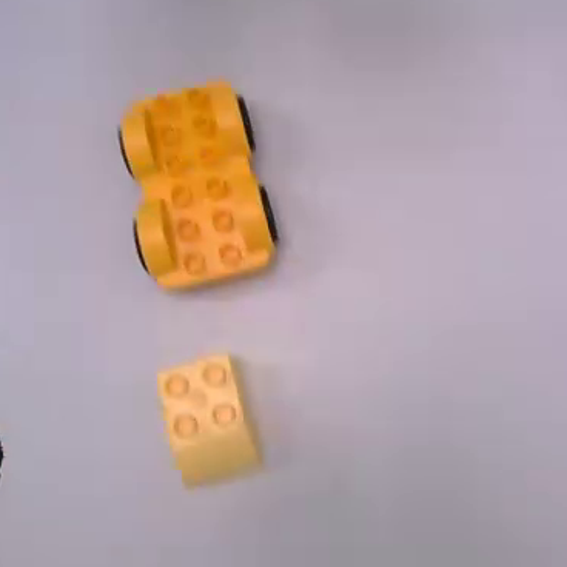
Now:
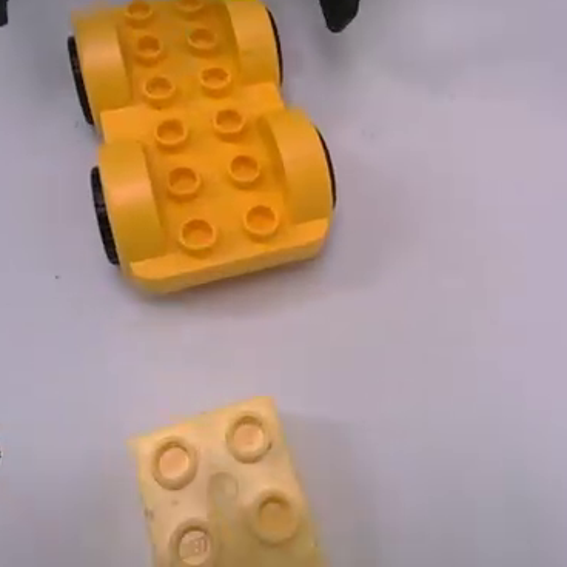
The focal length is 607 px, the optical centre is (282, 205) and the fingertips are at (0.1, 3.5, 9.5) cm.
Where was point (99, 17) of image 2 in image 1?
[135, 113]
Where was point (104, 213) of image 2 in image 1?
[139, 248]
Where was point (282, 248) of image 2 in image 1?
[243, 268]
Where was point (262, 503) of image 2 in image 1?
[220, 408]
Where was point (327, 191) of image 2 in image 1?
[266, 239]
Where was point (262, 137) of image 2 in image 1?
[232, 198]
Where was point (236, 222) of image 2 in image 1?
[215, 255]
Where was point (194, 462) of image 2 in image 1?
[187, 385]
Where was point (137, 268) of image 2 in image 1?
[160, 279]
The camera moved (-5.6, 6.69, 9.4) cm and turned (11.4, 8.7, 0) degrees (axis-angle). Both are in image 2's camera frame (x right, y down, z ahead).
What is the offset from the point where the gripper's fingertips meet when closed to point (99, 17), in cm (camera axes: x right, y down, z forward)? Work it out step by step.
In image 1: (135, 113)
Lens distortion: small
With the camera's turn undone = (135, 113) rotated by (-11.4, -8.7, 0) degrees = (35, 233)
Shift in y = 233 - 17 = 216 px
Pixels from centre = 233 - 205 = 28 px
Depth = (focal length · move down - pixels from centre · move ahead) / shift = (607 · 6.69 - 28 · 9.4) / 216 = (4060.83 - 263.2) / 216 = 3797.63 / 216 = 17.6 cm
Right of the camera = (x - centre x) · depth / focal length = (99 - 282) · 17.6 / 607 = -5.3 cm
Down from the camera = (y - centre y) · depth / focal length = (17 - 205) · 17.6 / 607 = -5.5 cm
Offset = (right, down, depth) - fingertips = (-5.3, -5.5, 17.6) - (0.1, 3.5, 9.5) = (-5.4, -9.0, 8.1) cm
Would the fingertips close on that exact spot? no
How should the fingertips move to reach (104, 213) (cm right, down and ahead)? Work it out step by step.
In image 1: (139, 248)
Lens distortion: small
With the camera's turn undone = (139, 248) rotated by (-11.4, -8.7, 0) degrees = (30, 378)
Shift in y = 378 - 213 = 165 px
Pixels from centre = 378 - 205 = 173 px
Depth = (focal length · move down - pixels from centre · move ahead) / shift = (607 · 6.69 - 173 · 9.4) / 165 = (4060.83 - 1626.2) / 165 = 2434.63 / 165 = 14.8 cm
Right of the camera = (x - centre x) · depth / focal length = (104 - 282) · 14.8 / 607 = -4.3 cm
Down from the camera = (y - centre y) · depth / focal length = (213 - 205) · 14.8 / 607 = 0.2 cm
Offset = (right, down, depth) - fingertips = (-4.3, 0.2, 14.8) - (0.1, 3.5, 9.5) = (-4.4, -3.3, 5.3) cm
Would the fingertips close on that exact spot? no
